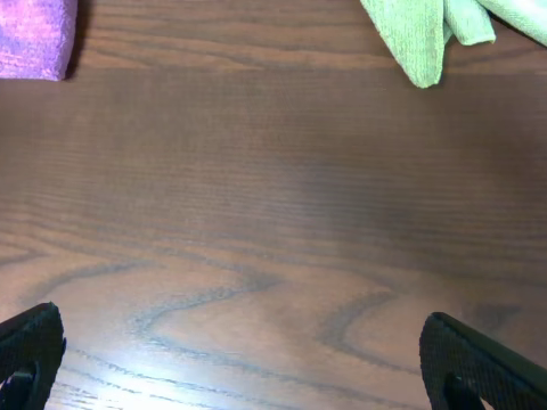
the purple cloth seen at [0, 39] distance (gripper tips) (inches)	15
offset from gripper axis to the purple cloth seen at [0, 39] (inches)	left: 9, up: 3
